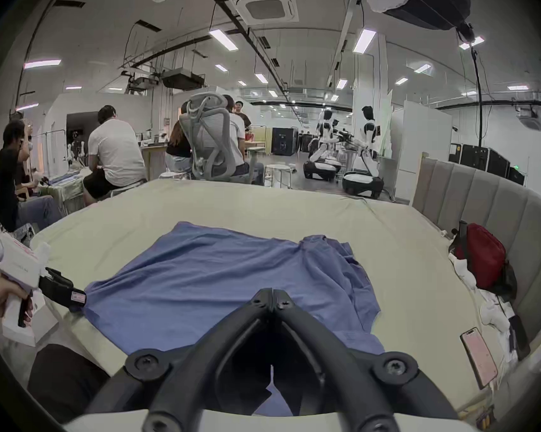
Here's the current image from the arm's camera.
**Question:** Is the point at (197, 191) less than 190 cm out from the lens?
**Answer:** yes

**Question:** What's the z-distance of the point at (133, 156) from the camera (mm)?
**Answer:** 1213

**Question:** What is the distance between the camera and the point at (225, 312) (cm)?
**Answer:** 30.7

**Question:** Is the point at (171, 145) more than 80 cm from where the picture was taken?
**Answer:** yes

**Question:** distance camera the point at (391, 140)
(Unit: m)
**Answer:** 2.778

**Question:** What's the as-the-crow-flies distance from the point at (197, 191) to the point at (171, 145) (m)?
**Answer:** 0.946

